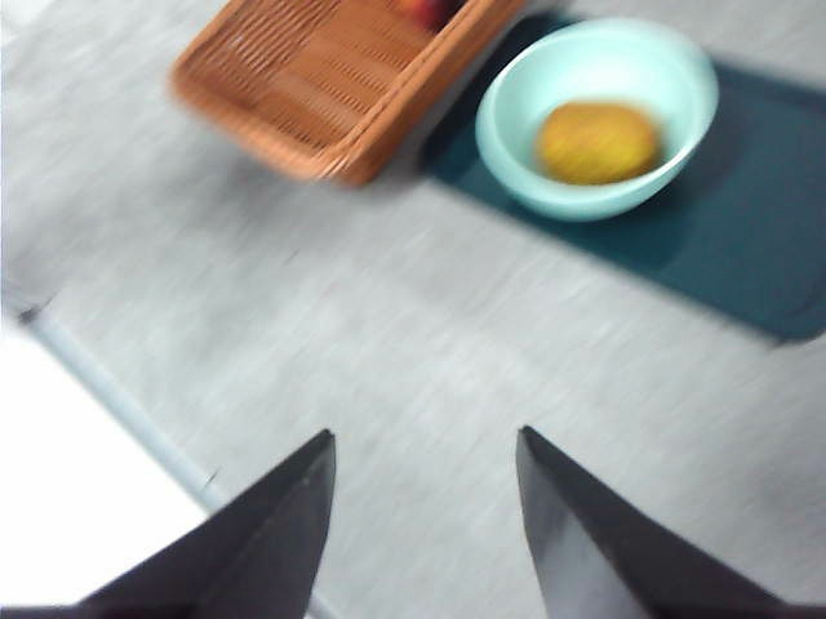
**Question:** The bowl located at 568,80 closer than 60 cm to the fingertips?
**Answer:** Yes.

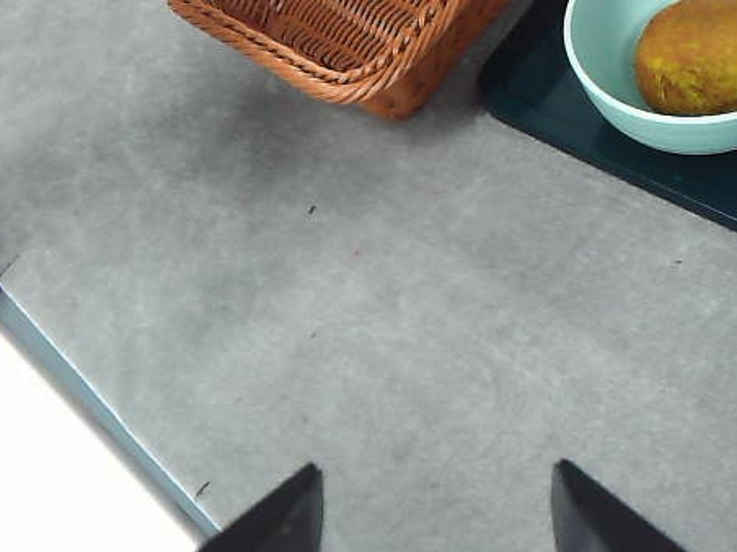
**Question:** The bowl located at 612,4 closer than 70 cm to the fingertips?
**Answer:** Yes.

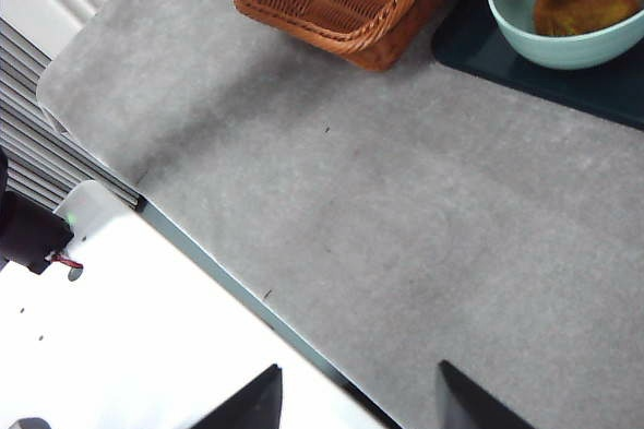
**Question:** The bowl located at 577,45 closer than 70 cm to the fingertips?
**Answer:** Yes.

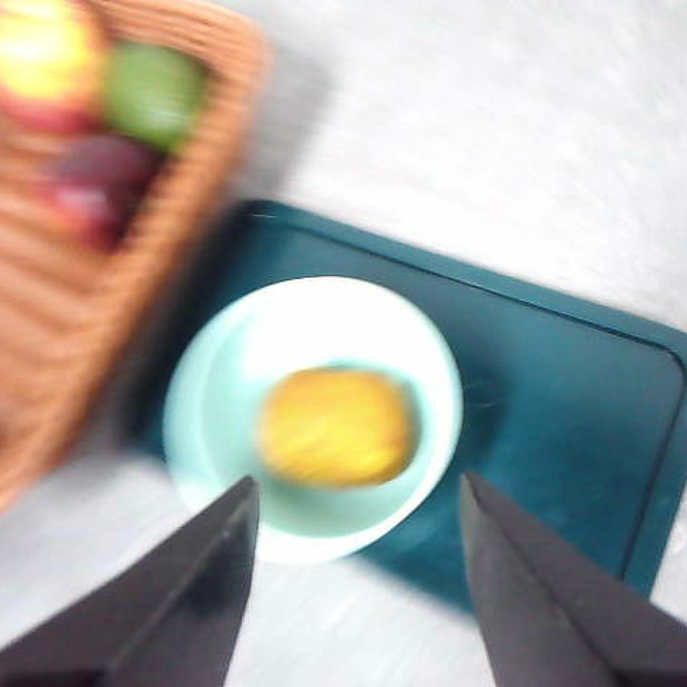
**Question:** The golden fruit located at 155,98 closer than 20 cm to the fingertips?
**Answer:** No.

